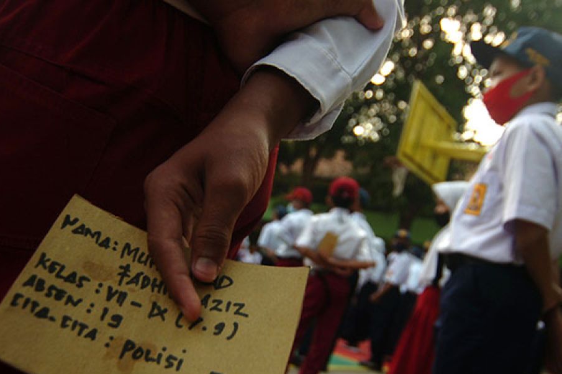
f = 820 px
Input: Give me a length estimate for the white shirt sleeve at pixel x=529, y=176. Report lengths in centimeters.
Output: 22.5 centimeters end to end.
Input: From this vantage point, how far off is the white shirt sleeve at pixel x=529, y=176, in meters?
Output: Maybe 1.765 meters.
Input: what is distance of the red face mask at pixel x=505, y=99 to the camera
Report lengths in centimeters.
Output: Approximately 200.6 centimeters.
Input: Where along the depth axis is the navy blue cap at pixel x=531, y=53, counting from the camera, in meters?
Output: I'd say 1.962 meters.
